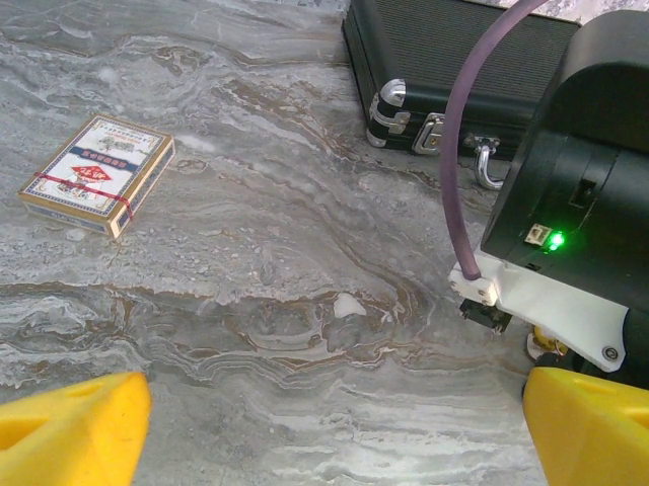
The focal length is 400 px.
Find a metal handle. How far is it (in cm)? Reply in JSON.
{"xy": [481, 169], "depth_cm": 35.1}
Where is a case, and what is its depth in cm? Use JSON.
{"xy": [409, 46], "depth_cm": 35.2}
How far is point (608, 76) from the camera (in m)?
0.087
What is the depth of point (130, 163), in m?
0.269
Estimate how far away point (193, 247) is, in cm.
26.3
